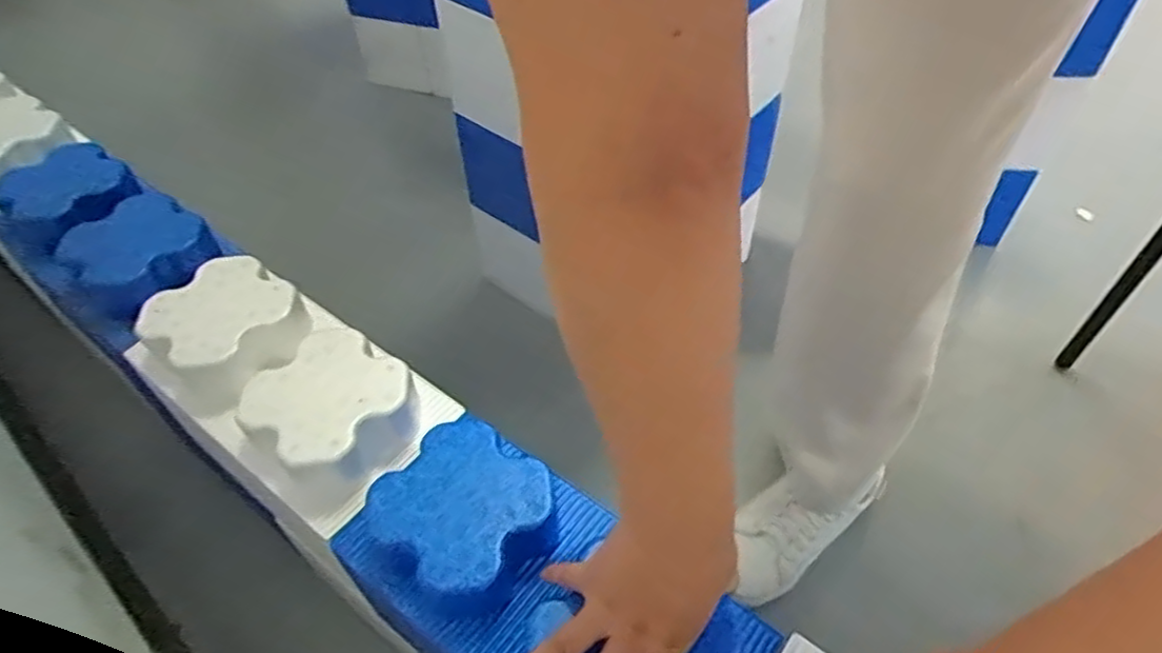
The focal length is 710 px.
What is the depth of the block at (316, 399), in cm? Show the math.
Endpoints: (196, 269), (410, 463)
Real span ≈ 25.2 cm
Span in the image = √((410 − 196)² + (463 − 269)²) = 289 px
Distance from the camera = focal length × real span ÷ span in the image = 710 × 25.2 ÷ 289 = 61.9 cm
